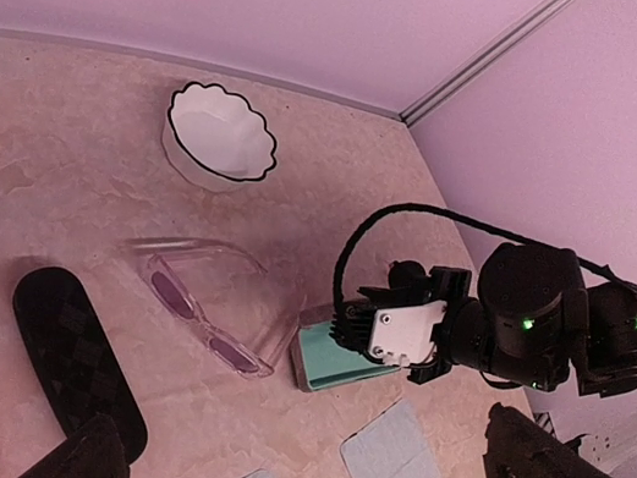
### Depth reading at the point at x=399, y=248? Answer in a sentence.
The point at x=399, y=248 lies at roughly 668 mm from the camera.

### How far away from the viewer does the point at x=448, y=298 sit? Use a full sentence.
The camera's distance to the point at x=448, y=298 comes out to 348 mm.

### Which is farther away in this picture, the point at x=515, y=339 or the point at x=300, y=32? Answer in a sentence.
Of the two, the point at x=515, y=339 and the point at x=300, y=32, the farther is the point at x=300, y=32.

### Give the depth of the point at x=501, y=190 relative to the camera. Answer in a sentence.
Seen from the camera, the point at x=501, y=190 lies at a depth of 852 mm.

### Tell me the distance between the camera and the point at x=0, y=226. Answer in a sentence.
Measured from the camera, the point at x=0, y=226 is 292 mm away.

